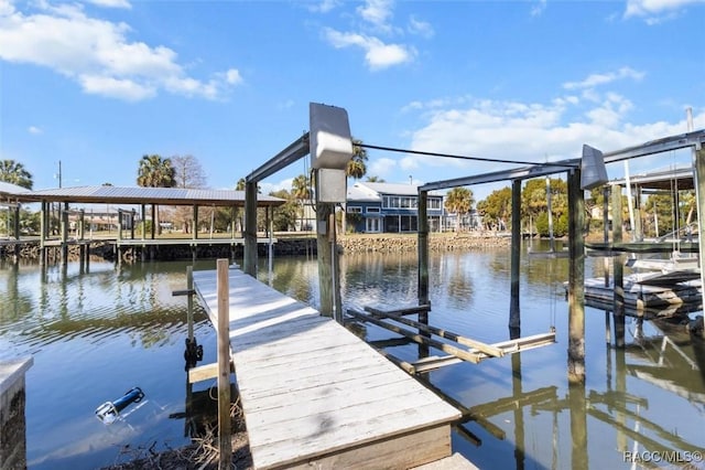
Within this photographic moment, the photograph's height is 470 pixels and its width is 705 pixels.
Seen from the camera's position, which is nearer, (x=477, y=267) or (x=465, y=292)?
(x=465, y=292)

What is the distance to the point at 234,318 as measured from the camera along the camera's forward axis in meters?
5.57

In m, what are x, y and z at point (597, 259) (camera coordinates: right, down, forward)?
(17.47, 1.77, 27.02)

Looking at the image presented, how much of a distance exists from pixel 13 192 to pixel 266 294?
79.2ft

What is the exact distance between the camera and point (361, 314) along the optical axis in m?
8.88

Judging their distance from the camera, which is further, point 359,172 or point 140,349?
point 359,172

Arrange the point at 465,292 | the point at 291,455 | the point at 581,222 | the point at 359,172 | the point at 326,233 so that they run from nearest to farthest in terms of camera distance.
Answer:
the point at 291,455 < the point at 326,233 < the point at 581,222 < the point at 465,292 < the point at 359,172

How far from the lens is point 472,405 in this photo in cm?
601

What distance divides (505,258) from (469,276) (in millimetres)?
11223

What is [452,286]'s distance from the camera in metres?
17.3

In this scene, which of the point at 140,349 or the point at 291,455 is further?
the point at 140,349

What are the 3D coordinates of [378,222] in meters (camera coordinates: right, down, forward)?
(3.03, -1.48, 44.44)

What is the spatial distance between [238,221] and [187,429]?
137ft

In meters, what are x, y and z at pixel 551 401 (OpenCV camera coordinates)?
(3.27, 2.73, 6.24)

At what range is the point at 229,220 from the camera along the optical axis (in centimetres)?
4228

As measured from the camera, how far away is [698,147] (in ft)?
15.6

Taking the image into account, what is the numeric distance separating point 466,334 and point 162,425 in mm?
7013

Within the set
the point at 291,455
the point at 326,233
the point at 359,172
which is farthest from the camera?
the point at 359,172

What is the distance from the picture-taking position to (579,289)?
6.52 metres

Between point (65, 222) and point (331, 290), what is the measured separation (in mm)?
24630

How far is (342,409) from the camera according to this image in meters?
2.92

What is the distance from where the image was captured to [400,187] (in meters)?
48.1

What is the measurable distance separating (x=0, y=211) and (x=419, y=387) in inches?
1687
